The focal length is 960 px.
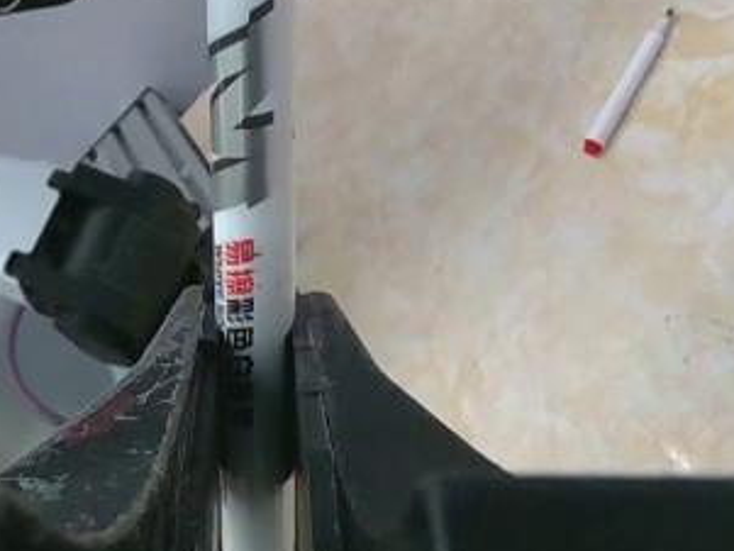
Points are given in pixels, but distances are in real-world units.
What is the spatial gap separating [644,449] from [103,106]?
1.781ft

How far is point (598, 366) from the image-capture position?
42.6 cm

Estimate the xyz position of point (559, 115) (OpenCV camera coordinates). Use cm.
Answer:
(10.0, -8.4, 50.3)

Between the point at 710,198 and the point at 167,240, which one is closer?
the point at 710,198

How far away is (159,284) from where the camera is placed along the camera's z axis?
18.20 inches

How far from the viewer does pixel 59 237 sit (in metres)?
0.447

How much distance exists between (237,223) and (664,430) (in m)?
0.319

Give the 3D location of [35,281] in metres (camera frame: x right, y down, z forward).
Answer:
(-0.155, 0.003, 0.437)

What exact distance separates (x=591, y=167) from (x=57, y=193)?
0.261m

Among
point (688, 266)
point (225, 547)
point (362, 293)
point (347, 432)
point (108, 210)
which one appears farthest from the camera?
point (362, 293)

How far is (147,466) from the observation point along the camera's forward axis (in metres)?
0.086

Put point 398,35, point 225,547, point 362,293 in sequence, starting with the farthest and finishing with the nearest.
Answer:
point 398,35, point 362,293, point 225,547

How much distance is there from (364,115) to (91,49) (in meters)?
0.272

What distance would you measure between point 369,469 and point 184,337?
4.7 centimetres

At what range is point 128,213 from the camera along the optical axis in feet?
1.489

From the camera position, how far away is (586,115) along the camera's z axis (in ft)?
1.615

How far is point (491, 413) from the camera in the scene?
447 millimetres

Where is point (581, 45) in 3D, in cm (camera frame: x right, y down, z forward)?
(11.5, -12.5, 51.6)

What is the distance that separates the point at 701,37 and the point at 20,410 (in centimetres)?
50.0

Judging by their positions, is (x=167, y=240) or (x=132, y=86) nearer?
(x=167, y=240)

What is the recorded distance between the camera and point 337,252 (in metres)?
0.555

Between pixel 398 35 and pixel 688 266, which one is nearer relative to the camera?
pixel 688 266

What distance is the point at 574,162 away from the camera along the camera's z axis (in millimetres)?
483
